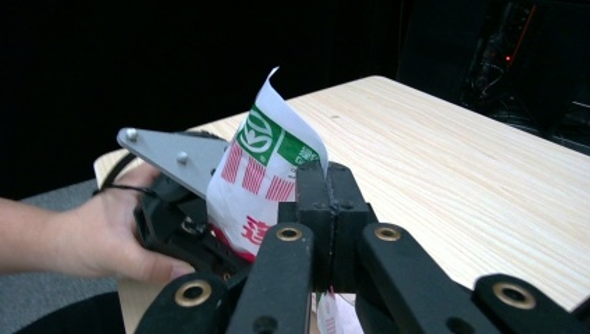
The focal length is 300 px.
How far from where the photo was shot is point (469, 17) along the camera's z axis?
1.272 m

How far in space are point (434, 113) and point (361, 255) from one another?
537 mm

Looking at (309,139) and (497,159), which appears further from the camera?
(497,159)

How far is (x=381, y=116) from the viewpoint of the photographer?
536 mm

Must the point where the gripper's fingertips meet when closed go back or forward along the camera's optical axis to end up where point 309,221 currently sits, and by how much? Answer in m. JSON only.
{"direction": "back", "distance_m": 0.030}

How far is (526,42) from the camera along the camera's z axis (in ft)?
5.286

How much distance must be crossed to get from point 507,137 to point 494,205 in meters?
0.183

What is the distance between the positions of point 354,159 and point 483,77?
171.6 cm

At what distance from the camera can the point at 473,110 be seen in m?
1.746

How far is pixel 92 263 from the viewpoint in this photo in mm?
205

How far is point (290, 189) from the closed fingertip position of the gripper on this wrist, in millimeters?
26

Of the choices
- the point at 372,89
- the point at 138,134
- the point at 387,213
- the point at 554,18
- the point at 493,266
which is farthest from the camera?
the point at 554,18

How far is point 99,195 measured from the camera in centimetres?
22.3

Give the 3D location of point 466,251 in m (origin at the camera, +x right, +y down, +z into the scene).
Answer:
(0.174, 0.084, 0.302)

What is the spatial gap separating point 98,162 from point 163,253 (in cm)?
30.9

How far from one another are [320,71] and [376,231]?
1585 mm

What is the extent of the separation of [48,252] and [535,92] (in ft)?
6.633

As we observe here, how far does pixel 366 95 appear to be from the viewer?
0.611 m

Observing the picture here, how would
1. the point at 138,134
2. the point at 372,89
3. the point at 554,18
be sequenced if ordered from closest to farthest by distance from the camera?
the point at 138,134 → the point at 372,89 → the point at 554,18

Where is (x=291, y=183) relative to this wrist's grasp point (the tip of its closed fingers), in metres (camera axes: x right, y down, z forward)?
(-0.010, -0.002, 0.018)

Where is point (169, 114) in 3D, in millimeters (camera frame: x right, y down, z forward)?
(-508, -216, 1226)

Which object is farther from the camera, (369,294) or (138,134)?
(138,134)

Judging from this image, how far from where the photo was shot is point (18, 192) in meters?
1.089

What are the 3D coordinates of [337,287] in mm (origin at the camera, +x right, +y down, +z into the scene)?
(12, 33, 84)

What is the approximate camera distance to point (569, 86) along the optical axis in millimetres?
1370

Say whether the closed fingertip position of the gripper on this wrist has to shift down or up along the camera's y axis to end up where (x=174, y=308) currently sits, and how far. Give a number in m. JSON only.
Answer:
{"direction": "down", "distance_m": 0.017}
